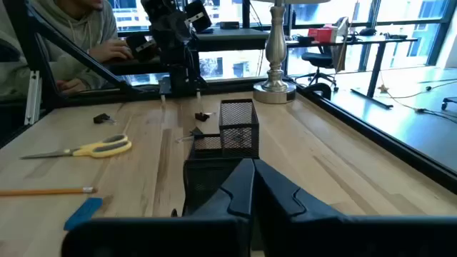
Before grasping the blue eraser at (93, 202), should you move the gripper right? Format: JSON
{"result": false}

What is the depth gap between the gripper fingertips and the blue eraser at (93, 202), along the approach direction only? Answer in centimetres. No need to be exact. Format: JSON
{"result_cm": 16}

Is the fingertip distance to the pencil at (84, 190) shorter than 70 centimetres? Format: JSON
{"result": true}

